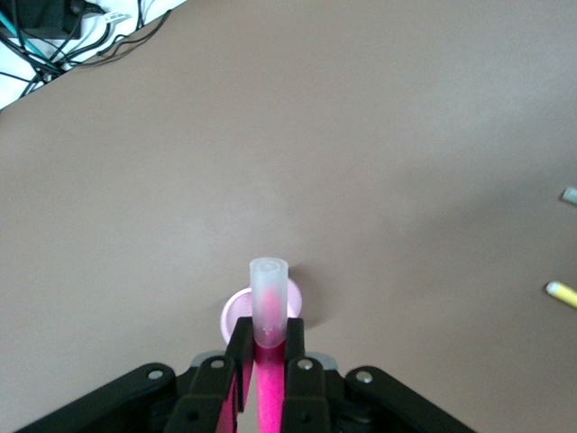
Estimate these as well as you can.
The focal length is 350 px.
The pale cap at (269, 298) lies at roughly 13.8 cm from the camera.
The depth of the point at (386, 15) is 46.7 cm.
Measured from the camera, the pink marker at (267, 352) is 14.9 cm away.
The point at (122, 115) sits 52.5 cm from the camera.
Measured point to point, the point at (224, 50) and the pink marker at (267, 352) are 47.0 cm apart.
